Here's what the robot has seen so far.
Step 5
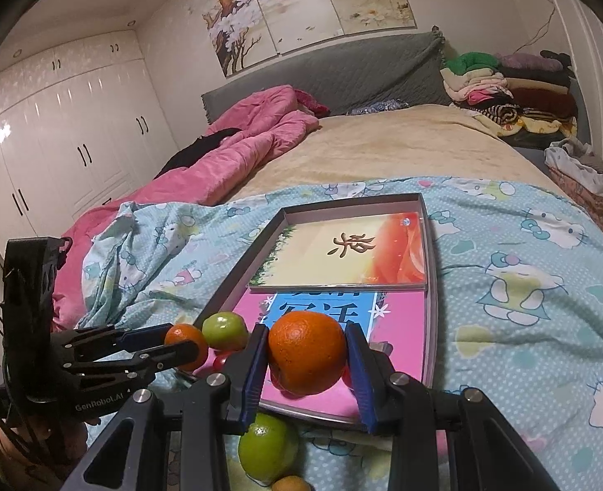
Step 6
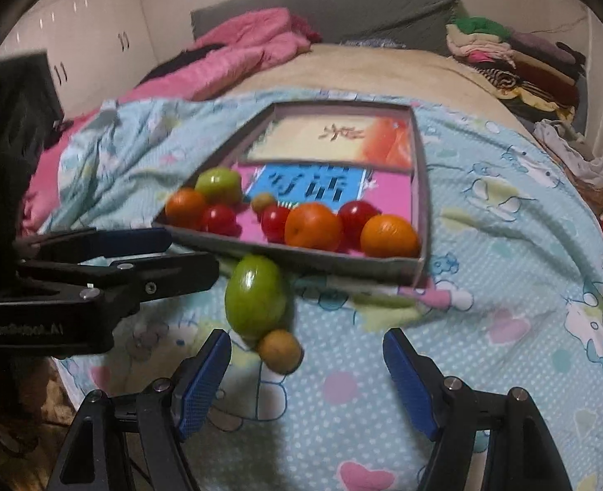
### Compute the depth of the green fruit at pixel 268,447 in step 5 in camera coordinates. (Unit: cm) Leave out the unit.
12.3

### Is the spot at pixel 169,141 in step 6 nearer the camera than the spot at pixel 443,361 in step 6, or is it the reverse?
spot at pixel 443,361 in step 6

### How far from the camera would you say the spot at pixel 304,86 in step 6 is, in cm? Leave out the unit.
52.6

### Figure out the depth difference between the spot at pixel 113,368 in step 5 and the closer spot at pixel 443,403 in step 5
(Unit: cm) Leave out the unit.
5.6

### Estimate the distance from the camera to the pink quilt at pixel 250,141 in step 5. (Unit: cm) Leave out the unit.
89.2

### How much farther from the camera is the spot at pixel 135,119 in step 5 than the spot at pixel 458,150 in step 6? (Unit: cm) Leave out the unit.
175.3

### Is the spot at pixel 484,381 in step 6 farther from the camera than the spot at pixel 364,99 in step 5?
nope

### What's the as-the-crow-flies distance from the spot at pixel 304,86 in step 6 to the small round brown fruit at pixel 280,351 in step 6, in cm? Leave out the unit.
58.9

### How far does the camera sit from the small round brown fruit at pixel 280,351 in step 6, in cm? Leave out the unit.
14.7

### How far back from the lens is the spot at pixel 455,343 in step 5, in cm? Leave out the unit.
16.3

